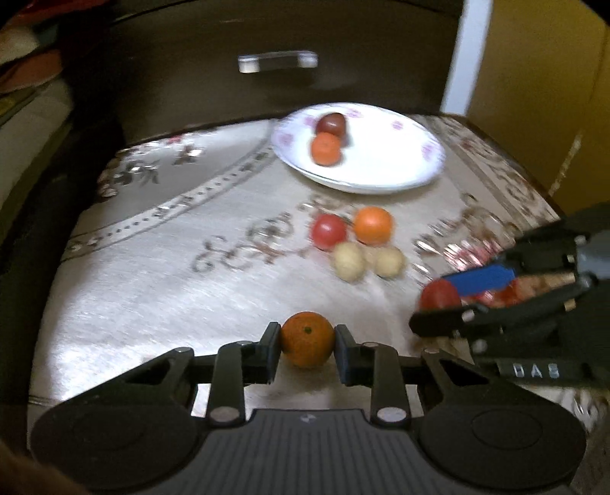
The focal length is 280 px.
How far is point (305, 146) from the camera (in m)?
0.300
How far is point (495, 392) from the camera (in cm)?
6.0
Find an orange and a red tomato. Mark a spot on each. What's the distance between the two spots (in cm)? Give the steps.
Orange: at (305, 336), depth ≈ 13.5 cm
Red tomato: at (329, 229), depth ≈ 21.1 cm
Difference in the image plane ≈ 6.3 cm
Depth difference = 21.1 - 13.5 = 7.6 cm
Distance = √(difference in the image plane² + depth difference²) = √(6.3² + 7.6²) = 9.9 cm
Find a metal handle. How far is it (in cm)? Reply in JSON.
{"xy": [251, 64], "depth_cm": 27.0}
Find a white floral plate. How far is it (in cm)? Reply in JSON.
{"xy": [390, 153], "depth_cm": 30.1}
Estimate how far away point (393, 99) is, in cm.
36.0
